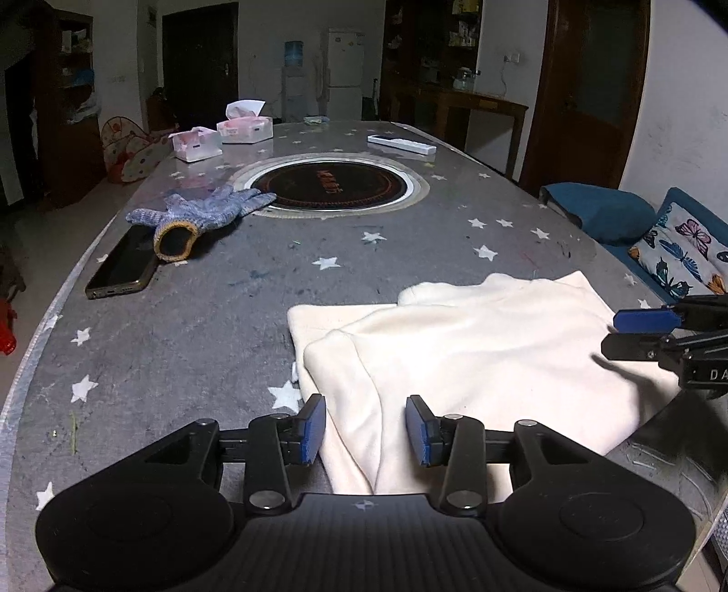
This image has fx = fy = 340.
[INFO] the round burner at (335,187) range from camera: 0.474 meters.
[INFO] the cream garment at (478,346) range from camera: 0.200 meters.
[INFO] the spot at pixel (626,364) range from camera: 0.196 meters.
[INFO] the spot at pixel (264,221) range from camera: 0.371 meters.
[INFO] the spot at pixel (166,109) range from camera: 3.111 meters.
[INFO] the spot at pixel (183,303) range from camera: 0.254 meters.
